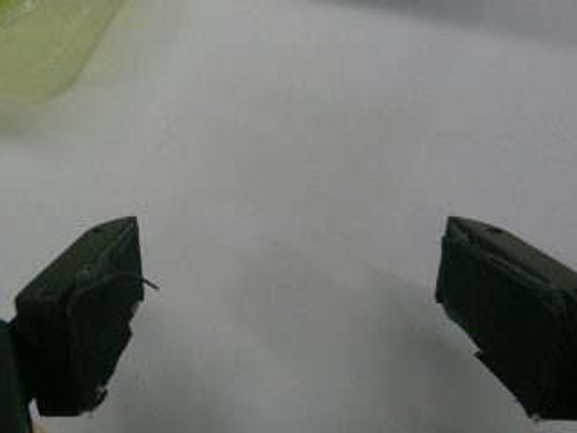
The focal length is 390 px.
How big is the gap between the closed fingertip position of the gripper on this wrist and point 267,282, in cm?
2.3

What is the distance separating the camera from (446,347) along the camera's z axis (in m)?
0.119

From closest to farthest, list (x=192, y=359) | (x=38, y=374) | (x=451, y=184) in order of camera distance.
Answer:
(x=38, y=374) < (x=192, y=359) < (x=451, y=184)

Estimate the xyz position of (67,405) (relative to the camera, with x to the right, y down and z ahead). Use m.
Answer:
(-0.039, 0.033, 0.065)

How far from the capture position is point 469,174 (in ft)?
0.471

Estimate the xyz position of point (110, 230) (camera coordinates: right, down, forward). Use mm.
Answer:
(-41, 3, 86)

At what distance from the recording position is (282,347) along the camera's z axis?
121mm

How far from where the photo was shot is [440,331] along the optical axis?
0.397ft

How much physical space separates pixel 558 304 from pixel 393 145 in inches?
3.71

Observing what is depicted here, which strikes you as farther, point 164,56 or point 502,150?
point 164,56

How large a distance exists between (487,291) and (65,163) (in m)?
0.161

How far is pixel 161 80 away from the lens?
0.176 metres

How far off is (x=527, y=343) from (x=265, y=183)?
97 mm

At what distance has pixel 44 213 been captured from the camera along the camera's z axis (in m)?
0.149

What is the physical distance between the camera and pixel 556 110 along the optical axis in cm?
15.3

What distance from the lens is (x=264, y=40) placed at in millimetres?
182

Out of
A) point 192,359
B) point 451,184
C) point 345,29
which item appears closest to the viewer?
point 192,359

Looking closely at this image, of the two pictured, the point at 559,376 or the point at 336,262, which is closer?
the point at 559,376

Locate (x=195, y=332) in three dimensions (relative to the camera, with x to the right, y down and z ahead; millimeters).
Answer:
(-30, 38, 124)

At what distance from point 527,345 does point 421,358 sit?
4.9cm

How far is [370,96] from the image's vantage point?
0.162 meters

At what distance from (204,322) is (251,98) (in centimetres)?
9.5

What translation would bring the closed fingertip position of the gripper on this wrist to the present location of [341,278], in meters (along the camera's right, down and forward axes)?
(0.018, 0.012, 0.017)

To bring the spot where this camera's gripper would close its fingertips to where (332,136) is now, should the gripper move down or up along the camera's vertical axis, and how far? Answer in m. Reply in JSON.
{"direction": "up", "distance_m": 0.040}

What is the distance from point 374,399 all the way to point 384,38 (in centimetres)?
14.5

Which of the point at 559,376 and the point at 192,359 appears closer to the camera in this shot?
the point at 559,376

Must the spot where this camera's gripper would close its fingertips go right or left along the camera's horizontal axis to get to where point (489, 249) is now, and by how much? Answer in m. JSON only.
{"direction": "right", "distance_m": 0.042}
